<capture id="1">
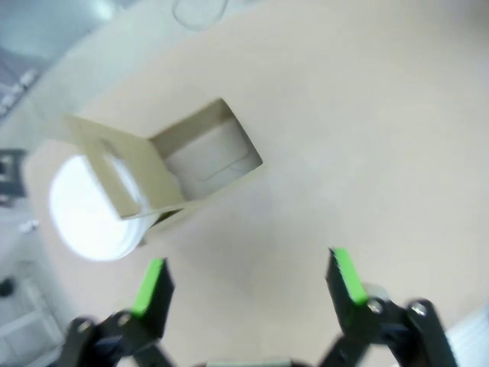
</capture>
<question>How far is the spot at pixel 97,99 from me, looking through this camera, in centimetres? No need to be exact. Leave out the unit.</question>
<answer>39</answer>
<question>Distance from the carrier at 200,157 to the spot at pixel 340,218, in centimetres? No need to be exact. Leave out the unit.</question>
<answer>20</answer>
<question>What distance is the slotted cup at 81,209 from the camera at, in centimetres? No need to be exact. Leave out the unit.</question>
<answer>20</answer>
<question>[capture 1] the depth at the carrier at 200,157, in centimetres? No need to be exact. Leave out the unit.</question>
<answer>37</answer>
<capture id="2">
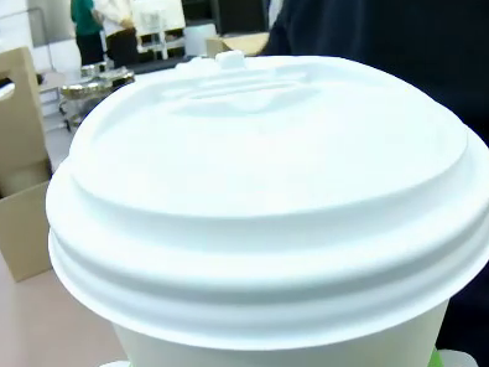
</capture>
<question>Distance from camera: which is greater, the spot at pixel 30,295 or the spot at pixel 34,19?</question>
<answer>spot at pixel 34,19</answer>
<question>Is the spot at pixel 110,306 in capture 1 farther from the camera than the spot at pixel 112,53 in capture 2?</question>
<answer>Nope</answer>
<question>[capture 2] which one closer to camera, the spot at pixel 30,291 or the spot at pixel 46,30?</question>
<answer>spot at pixel 30,291</answer>
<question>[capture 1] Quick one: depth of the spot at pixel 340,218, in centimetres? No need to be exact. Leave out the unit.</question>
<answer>35</answer>
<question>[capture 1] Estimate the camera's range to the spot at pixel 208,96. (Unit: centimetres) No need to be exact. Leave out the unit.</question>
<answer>37</answer>
